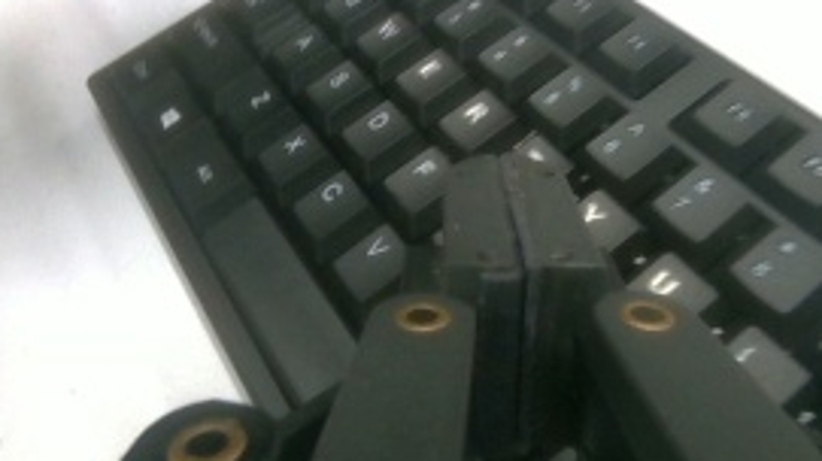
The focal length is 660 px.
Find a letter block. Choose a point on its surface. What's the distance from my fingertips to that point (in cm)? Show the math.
Where the fingertips would meet: at (490, 202), depth ≈ 11.2 cm
Letter block: at (465, 125), depth ≈ 15.1 cm
Ahead = object depth - fingertip depth = 15.1 - 11.2 = 3.9 cm
Right of the fingertips ≈ -0.3 cm
Down from the fingertips ≈ -1.5 cm
Total distance = √(ahead² + right² + down²) = √(3.9² + (-0.3)² + (-1.5)²) = 4.2 cm
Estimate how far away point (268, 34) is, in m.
0.18
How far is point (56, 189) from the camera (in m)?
0.19
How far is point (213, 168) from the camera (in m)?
0.16
